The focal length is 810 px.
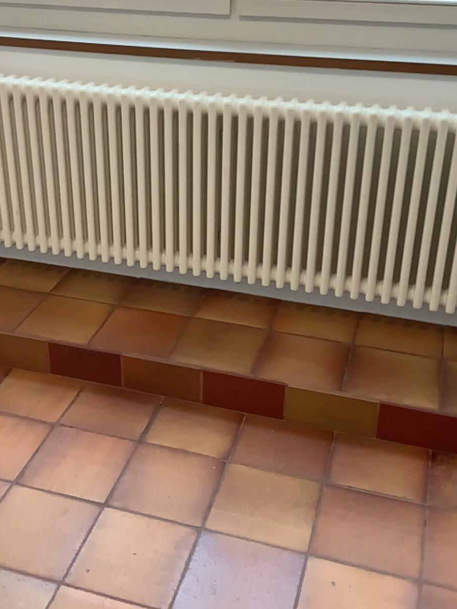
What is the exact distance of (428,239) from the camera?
2.42 m

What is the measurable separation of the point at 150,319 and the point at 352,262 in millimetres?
657

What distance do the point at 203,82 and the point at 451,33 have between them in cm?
72

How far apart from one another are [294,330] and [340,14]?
37.9 inches

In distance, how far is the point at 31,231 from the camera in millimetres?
2739

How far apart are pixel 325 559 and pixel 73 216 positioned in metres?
1.36

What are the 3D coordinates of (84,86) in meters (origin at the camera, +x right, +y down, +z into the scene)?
(-0.44, -0.67, 2.41)

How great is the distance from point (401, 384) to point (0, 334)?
3.97ft

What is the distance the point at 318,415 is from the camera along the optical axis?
2.31 meters

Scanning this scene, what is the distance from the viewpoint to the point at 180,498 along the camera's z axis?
6.81 ft

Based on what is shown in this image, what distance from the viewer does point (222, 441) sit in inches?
89.3

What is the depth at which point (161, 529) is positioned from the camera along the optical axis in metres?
1.98

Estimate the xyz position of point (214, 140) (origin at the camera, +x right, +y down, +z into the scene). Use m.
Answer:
(-0.04, -0.49, 2.41)

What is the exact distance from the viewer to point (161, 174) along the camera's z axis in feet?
8.18

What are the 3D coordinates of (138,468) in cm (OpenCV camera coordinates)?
(-24, 43, 217)

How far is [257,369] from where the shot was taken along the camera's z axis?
2.36m

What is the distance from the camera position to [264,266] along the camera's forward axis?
2.57m

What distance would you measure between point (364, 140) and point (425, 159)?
0.60 feet
